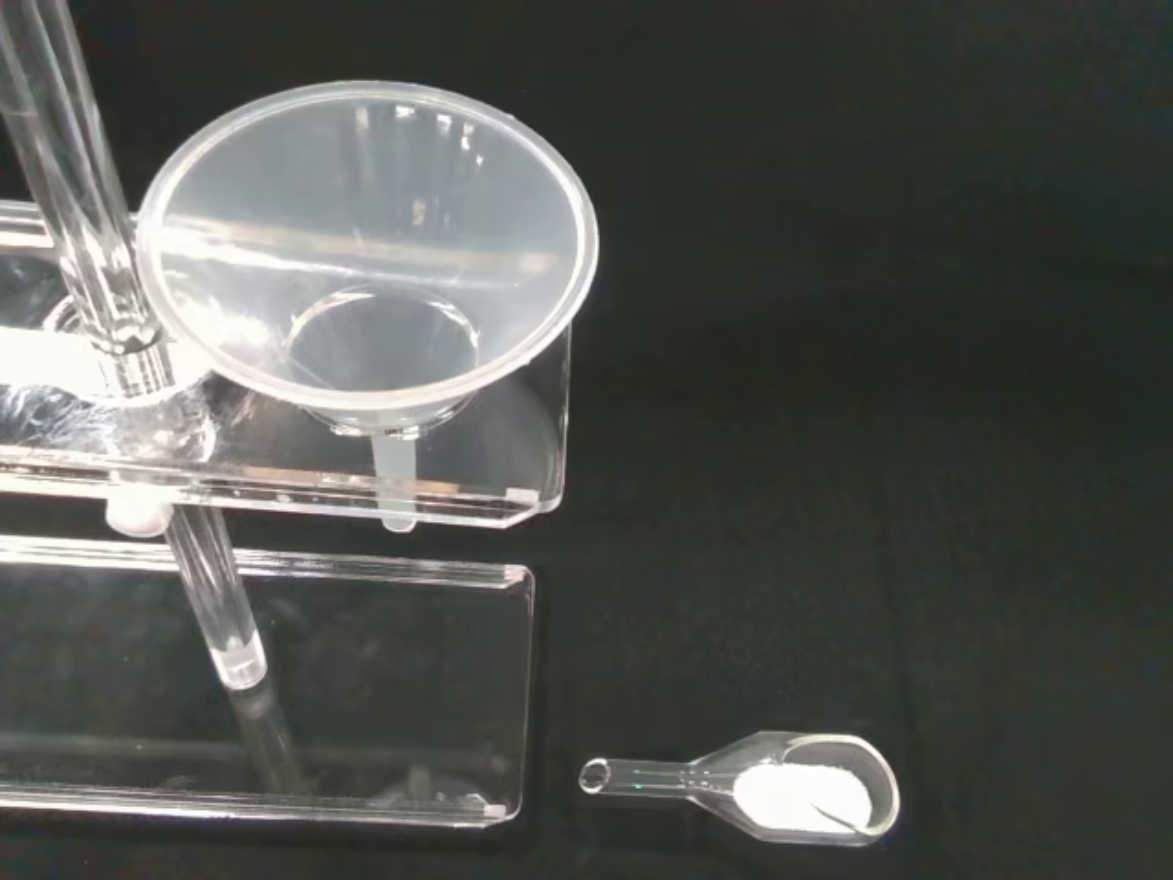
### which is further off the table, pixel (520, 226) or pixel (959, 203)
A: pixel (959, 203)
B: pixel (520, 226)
B

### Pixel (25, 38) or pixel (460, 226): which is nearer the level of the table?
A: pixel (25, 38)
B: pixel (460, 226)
B

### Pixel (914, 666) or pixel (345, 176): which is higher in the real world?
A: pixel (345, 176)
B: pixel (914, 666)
A

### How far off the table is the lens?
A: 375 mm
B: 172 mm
A

